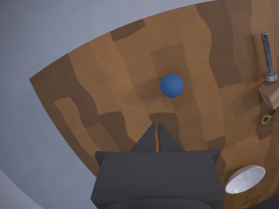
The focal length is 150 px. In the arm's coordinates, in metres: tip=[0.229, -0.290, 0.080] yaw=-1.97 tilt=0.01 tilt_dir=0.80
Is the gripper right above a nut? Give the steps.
Nut: at (265, 119)
Going straight down, the gripper lands at: (157, 84)
Gap right in the picture ~ 0.279 m
Gap up in the picture ~ -0.088 m
Picture right, in the arm's axes = (cos(yaw), sin(yaw)) = (cos(-1.97), sin(-1.97)) = (-0.389, -0.921)
Picture up, in the arm's axes = (-sin(yaw), cos(yaw)) = (0.921, -0.389)
Move = gap right * picture right + gap up * picture up = 0.279 * (-0.389, -0.921) + (-0.088) * (0.921, -0.389) = (-0.190, -0.223) m
Target = tip + move = (0.229, -0.290) + (-0.190, -0.223) = (0.039, -0.513) m
Length of the move = sqrt((-0.190)**2 + (-0.223)**2) = 0.293 m
Lined up (within 0.02 m)? 0.293 >= 0.02, so no
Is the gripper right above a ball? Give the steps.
Ball: at (171, 85)
Going straight down, the gripper lands at: (157, 84)
Gap right in the picture ~ 0.024 m
Gap up in the picture ~ 0.013 m
Picture right, in the arm's axes = (cos(yaw), sin(yaw)) = (cos(-1.97), sin(-1.97)) = (-0.389, -0.921)
Picture up, in the arm's axes = (-sin(yaw), cos(yaw)) = (0.921, -0.389)
Move = gap right * picture right + gap up * picture up = 0.024 * (-0.389, -0.921) + 0.013 * (0.921, -0.389) = (0.003, -0.027) m
Target = tip + move = (0.229, -0.290) + (0.003, -0.027) = (0.232, -0.317) m
Length of the move = sqrt(0.003**2 + (-0.027)**2) = 0.027 m
Lined up (within 0.02 m)? 0.027 >= 0.02, so no
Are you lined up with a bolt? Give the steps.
Bolt: at (270, 73)
Going straight down, the gripper lands at: (157, 84)
Gap right in the picture ~ 0.237 m
Gap up in the picture ~ 0.037 m
Picture right, in the arm's axes = (cos(yaw), sin(yaw)) = (cos(-1.97), sin(-1.97)) = (-0.389, -0.921)
Picture up, in the arm's axes = (-sin(yaw), cos(yaw)) = (0.921, -0.389)
Move = gap right * picture right + gap up * picture up = 0.237 * (-0.389, -0.921) + 0.037 * (0.921, -0.389) = (-0.058, -0.233) m
Target = tip + move = (0.229, -0.290) + (-0.058, -0.233) = (0.171, -0.523) m
Length of the move = sqrt((-0.058)**2 + (-0.233)**2) = 0.240 m
Lined up (within 0.02 m)? 0.240 >= 0.02, so no
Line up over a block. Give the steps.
Block: at (273, 93)
Going straight down, the gripper lands at: (157, 84)
Gap right in the picture ~ 0.238 m
Gap up in the picture ~ 0.001 m
Picture right, in the arm's axes = (cos(yaw), sin(yaw)) = (cos(-1.97), sin(-1.97)) = (-0.389, -0.921)
Picture up, in the arm's axes = (-sin(yaw), cos(yaw)) = (0.921, -0.389)
Move = gap right * picture right + gap up * picture up = 0.238 * (-0.389, -0.921) + 0.001 * (0.921, -0.389) = (-0.092, -0.220) m
Target = tip + move = (0.229, -0.290) + (-0.092, -0.220) = (0.137, -0.510) m
Length of the move = sqrt((-0.092)**2 + (-0.220)**2) = 0.238 m
Already lined up (within 0.02 m)? 0.238 >= 0.02, so no
